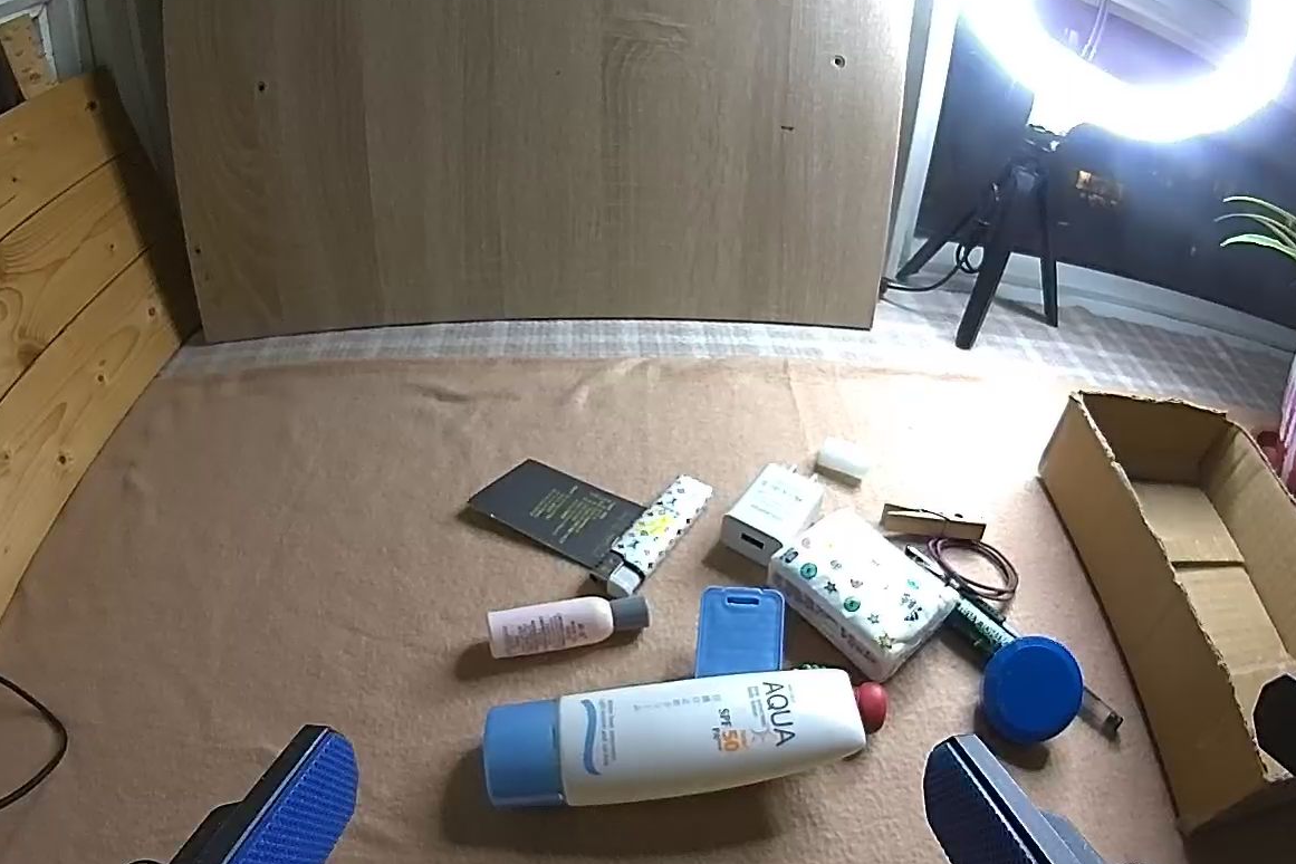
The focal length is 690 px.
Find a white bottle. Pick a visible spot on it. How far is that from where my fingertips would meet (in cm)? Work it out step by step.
Where the fingertips would meet: pixel (640, 709), depth ≈ 13.1 cm
White bottle: pixel (672, 738), depth ≈ 24.0 cm
Ahead = object depth - fingertip depth = 24.0 - 13.1 = 10.9 cm
Right of the fingertips ≈ 1.1 cm
Down from the fingertips ≈ 4.0 cm
Total distance = √(ahead² + right² + down²) = √(10.9² + 1.1² + 4.0²) = 11.7 cm
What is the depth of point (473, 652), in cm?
30.1
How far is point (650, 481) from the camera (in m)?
0.376
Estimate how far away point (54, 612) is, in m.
0.297
